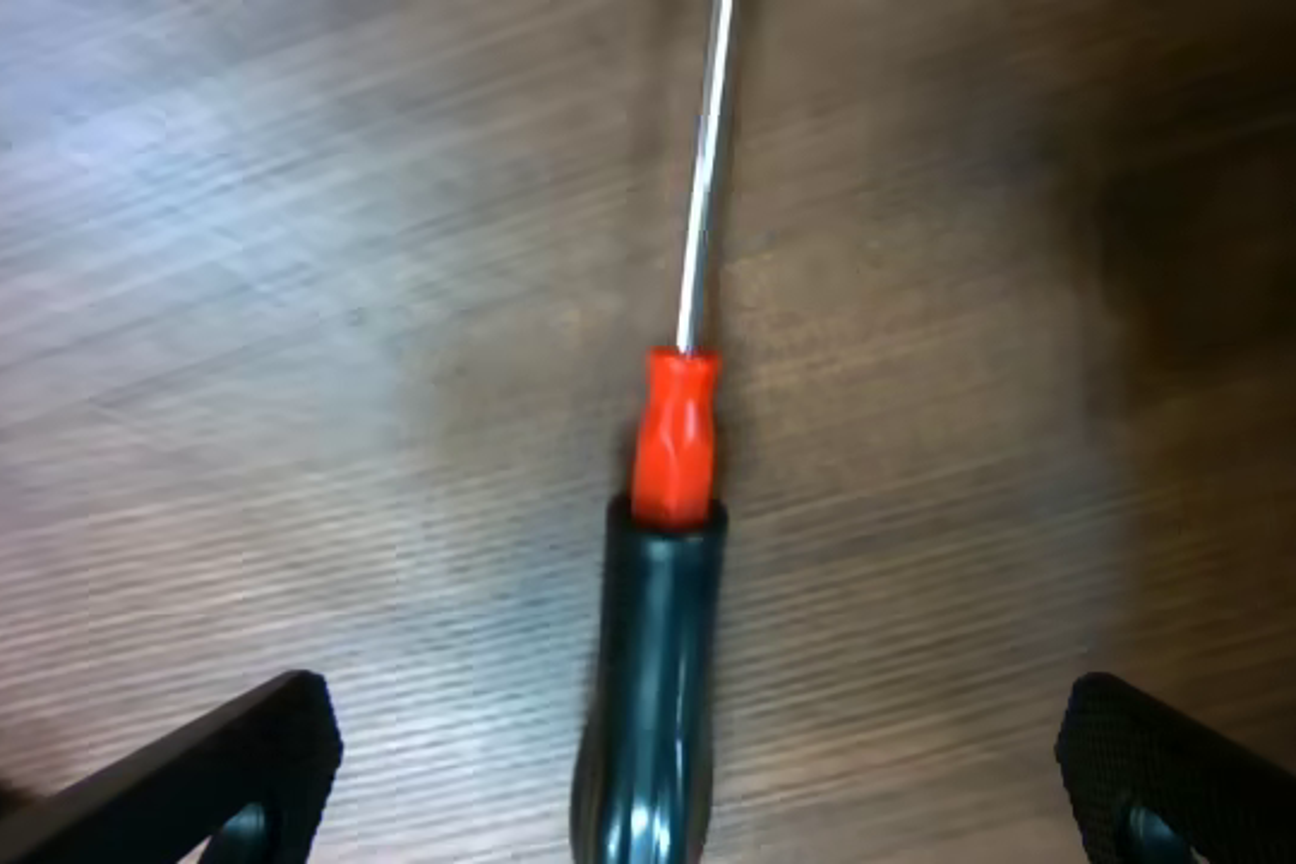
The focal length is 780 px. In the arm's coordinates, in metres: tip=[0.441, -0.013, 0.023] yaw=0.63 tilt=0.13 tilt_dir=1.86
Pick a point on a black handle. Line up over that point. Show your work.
Black handle: at (646, 752)
Where the gripper would land: (691, 632)
Gap right in the image ≈ -0.006 m
Gap up in the image ≈ -0.020 m
Image right, in the arm's axes = (cos(yaw), sin(yaw)) = (cos(0.63), sin(0.63)) = (0.808, 0.589)
Image up, in the arm's axes = (-sin(yaw), cos(yaw)) = (-0.589, 0.808)
Move = gap right · image right + gap up · image up = -0.006 · (0.808, 0.589) + (-0.020) · (-0.589, 0.808) = (0.007, -0.020) m
Target = tip + move = (0.441, -0.013) + (0.007, -0.020) = (0.448, -0.033) m
Length of the move = √(0.007² + (-0.020)²) = 0.021 m
Lined up already (within 0.02 m)? 0.021 ≥ 0.02, so no
